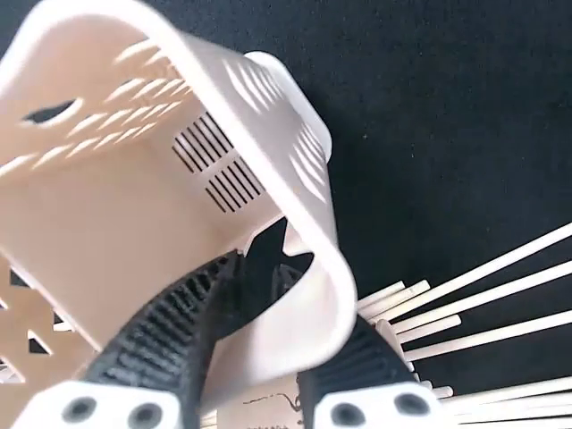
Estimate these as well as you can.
[request] In three-dimensional space, how far apart are the point at x=431, y=34 and the point at x=521, y=165?
[A] 4.1 centimetres
[B] 8.2 centimetres
[reply] B
[request] how far apart the point at x=447, y=357 and the point at x=349, y=210
[A] 4.5 centimetres
[B] 2.0 centimetres
[C] 0.9 centimetres
[D] 9.7 centimetres
[reply] D
[request] Give me the depth of the point at x=349, y=210.
[A] 7.1 centimetres
[B] 10.5 centimetres
[C] 15.5 centimetres
[D] 22.9 centimetres
[reply] D
[request] Can you tell how far the point at x=555, y=332 is from the camera?
[A] 30.0 centimetres
[B] 21.2 centimetres
[C] 59.9 centimetres
[D] 42.4 centimetres
[reply] B
[request] How long would a straight line from the point at x=555, y=332 to the point at x=391, y=49 be?
[A] 34.1 centimetres
[B] 17.0 centimetres
[reply] B
[request] Looking at this photo, what's the depth of the point at x=391, y=49?
[A] 14.0 centimetres
[B] 9.2 centimetres
[C] 21.2 centimetres
[reply] C
